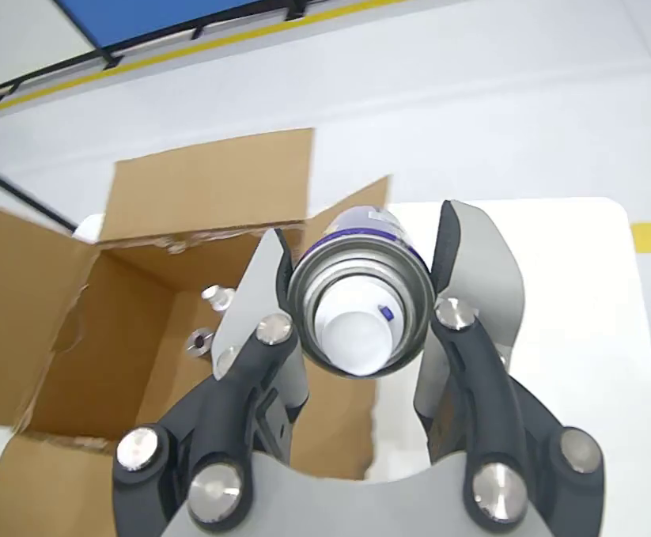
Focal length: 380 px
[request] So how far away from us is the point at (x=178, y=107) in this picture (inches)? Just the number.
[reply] 80.8
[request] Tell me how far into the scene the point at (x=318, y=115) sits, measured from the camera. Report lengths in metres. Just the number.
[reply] 1.636
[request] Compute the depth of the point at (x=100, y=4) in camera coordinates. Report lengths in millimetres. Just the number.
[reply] 2321
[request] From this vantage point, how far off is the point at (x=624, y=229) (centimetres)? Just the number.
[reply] 41.3
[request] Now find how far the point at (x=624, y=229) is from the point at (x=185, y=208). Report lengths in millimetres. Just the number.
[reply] 528
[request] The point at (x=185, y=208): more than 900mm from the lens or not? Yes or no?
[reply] no
